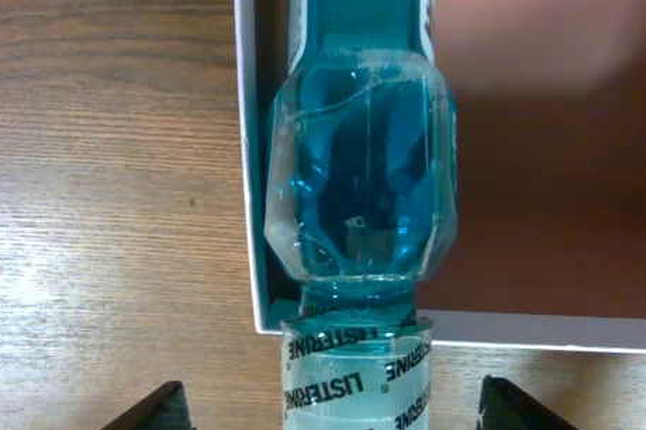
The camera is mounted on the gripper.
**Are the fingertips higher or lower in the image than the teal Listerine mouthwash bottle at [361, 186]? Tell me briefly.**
The fingertips are lower in the image.

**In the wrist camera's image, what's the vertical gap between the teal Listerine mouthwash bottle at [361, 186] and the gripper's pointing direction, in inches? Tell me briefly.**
Looks like 1.8 inches up.

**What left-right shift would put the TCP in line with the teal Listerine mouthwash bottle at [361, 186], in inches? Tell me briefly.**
It's 0.2 inches right.

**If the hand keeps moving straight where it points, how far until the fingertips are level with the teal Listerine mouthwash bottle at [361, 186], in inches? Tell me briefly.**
Estimated 0.3 inches.

